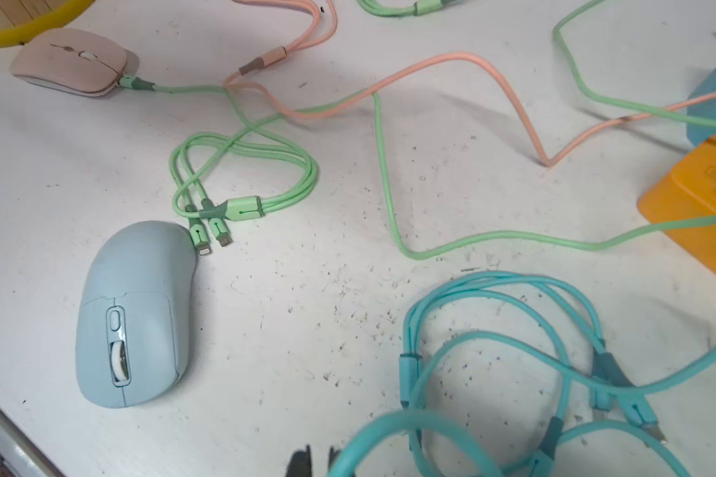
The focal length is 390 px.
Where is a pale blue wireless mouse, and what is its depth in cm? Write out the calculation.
Location: (133, 315)
Endpoints: (128, 406), (142, 221)
Span in pixels = √((142 − 128)² + (406 − 221)²) = 186 px
Actual span ≈ 10.1 cm
Distance from the camera = focal length × actual span / span in pixels = 390 × 10.1 / 186 = 21.2 cm
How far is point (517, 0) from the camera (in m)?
0.331
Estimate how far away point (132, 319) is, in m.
0.206
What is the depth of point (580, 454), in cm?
18.7
